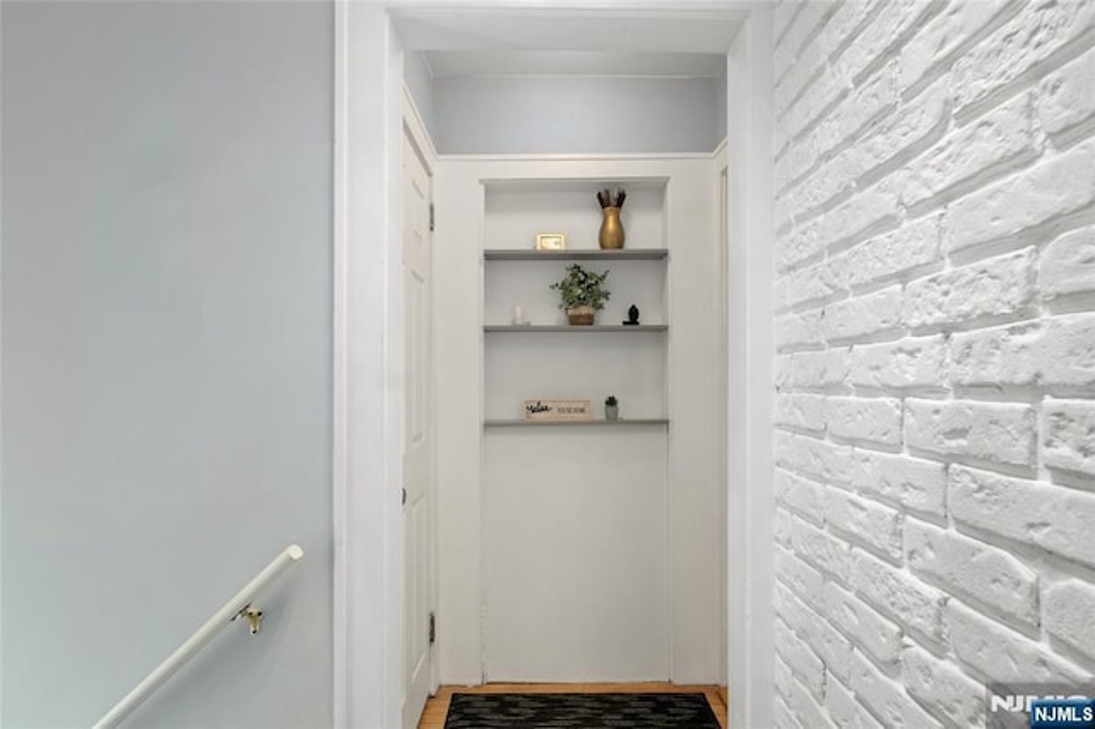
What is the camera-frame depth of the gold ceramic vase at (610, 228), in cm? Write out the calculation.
Opposite edges: (612, 206), (612, 249)
Physical size across the view ≈ 18.0 cm
Size in the image = 249 - 206 = 43 px
Focal length ≈ 740 px
Distance = focal length * physical size / size in the image = 740 * 18.0 / 43 = 309.8 cm
